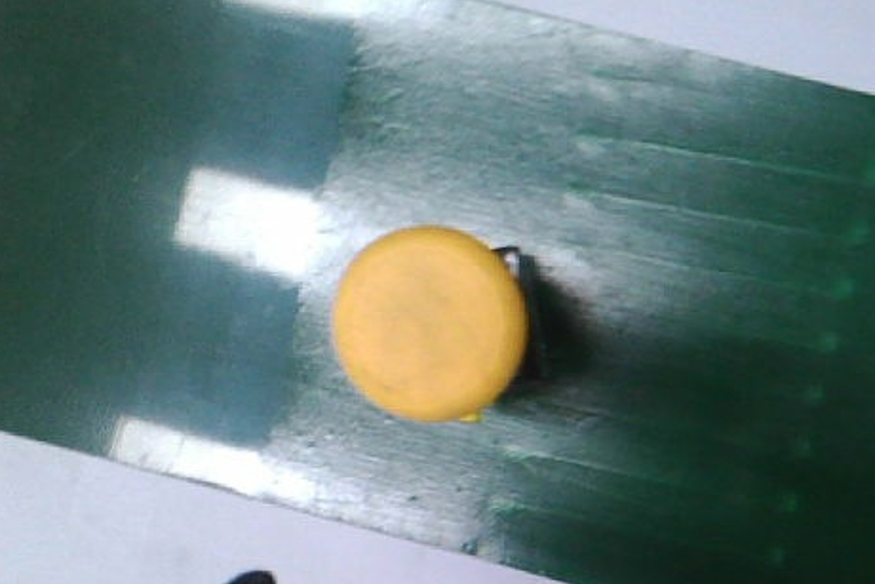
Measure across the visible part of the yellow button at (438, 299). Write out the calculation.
Real size: about 3.7 cm
Opposite edges: (438, 227), (438, 421)
Size in pixels = 421 - 227 = 194 px
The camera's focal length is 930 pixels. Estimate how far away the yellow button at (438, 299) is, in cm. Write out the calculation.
Distance = focal length * real size / size in pixels = 930 * 3.7 / 194 = 17.7 cm
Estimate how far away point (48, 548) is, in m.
0.336
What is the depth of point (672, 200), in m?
0.247
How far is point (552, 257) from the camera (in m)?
0.250
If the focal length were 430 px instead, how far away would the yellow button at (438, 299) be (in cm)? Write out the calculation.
Distance = focal length * real size / size in pixels = 430 * 3.7 / 194 = 8.2 cm
